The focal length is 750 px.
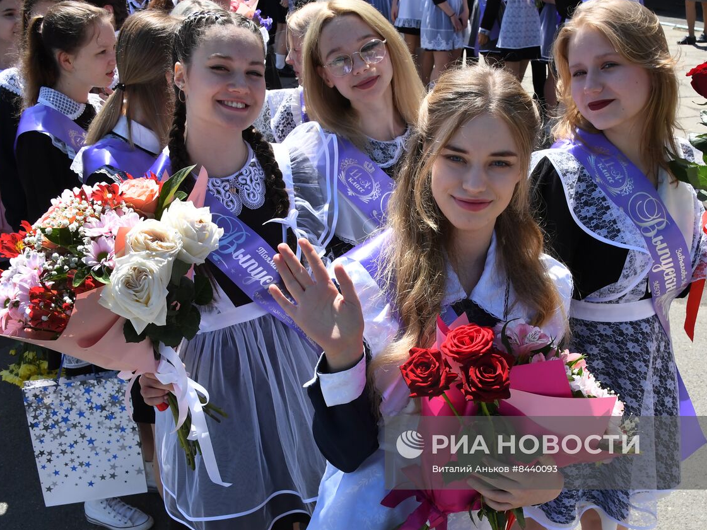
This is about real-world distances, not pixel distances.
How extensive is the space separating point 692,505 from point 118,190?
95.9 inches

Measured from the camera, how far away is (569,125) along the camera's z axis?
2.36 metres

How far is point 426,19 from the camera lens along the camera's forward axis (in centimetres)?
677

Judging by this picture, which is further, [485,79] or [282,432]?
[282,432]

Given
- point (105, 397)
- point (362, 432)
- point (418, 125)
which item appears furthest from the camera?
point (105, 397)

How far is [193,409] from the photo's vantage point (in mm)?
1928

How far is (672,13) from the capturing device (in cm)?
1205

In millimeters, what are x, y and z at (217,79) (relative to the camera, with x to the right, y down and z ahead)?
(-378, -518, 2118)

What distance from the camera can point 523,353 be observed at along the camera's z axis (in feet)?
5.17

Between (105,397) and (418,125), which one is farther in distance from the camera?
(105,397)

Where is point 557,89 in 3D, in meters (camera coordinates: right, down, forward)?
(0.68, -0.58, 2.48)

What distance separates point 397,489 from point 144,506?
68.0 inches

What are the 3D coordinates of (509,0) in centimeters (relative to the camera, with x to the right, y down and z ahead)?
(133, -225, 637)

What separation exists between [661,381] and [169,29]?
1.90 meters

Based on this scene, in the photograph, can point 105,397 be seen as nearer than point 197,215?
No

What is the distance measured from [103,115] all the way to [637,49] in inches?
65.3

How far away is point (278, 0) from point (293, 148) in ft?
19.3

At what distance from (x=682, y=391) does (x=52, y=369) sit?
93.5 inches

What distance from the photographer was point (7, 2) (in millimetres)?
3818

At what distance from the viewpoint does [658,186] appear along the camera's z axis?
2.28 meters

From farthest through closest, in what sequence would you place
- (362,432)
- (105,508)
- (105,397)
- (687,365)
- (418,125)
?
1. (687,365)
2. (105,508)
3. (105,397)
4. (418,125)
5. (362,432)

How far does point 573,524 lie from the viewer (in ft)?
7.22

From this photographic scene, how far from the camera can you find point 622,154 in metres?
2.26
